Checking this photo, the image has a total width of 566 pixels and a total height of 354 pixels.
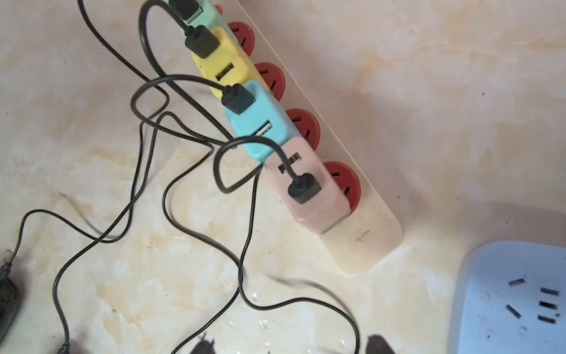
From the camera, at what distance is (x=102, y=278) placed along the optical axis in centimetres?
28.2

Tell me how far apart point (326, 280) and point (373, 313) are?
0.04 m

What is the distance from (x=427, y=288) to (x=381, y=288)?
2.9cm

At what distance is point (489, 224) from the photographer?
199mm

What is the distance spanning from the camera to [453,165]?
0.21m

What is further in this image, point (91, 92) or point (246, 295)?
point (91, 92)

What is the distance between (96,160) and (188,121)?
102mm

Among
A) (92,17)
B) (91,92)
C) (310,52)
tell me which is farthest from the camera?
(92,17)

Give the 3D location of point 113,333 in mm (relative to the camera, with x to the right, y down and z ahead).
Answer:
(-140, 120, 267)

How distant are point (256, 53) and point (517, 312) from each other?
22.3cm

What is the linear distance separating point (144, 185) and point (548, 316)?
0.29m

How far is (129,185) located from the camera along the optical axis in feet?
0.96

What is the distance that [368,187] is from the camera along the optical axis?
19.9 cm

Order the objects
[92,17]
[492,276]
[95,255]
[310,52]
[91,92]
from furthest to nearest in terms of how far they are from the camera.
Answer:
[92,17] → [91,92] → [95,255] → [310,52] → [492,276]

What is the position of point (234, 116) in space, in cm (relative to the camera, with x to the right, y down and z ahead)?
(-2.7, -3.2, 17.8)

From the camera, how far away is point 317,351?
0.22 metres

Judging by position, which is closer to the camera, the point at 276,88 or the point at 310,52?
the point at 276,88

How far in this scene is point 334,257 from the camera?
0.20 metres

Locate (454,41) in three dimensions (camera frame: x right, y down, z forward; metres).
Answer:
(0.125, -0.092, 0.230)

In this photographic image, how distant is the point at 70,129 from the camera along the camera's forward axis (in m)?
0.33

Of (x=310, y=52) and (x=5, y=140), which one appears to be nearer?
(x=310, y=52)

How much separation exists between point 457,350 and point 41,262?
349 millimetres

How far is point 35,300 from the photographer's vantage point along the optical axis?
11.78 inches
